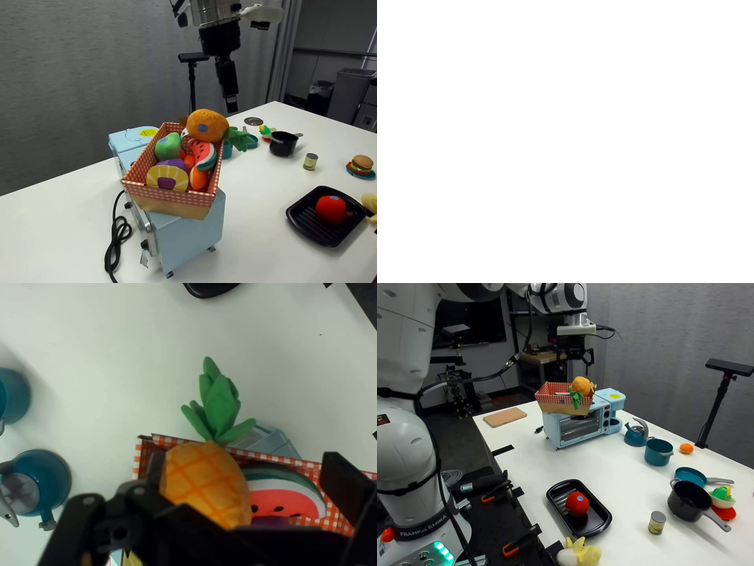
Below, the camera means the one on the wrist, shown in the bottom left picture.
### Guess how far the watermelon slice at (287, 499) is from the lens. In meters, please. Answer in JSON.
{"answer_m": 0.263}

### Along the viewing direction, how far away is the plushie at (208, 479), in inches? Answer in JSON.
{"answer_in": 7.9}

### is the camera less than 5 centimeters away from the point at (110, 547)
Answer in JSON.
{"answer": false}

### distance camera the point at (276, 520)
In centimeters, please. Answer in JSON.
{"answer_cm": 28.4}

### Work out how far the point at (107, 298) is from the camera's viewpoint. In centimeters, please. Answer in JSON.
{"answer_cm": 52.2}

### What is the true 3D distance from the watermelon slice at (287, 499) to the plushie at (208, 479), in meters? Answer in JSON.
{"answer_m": 0.103}

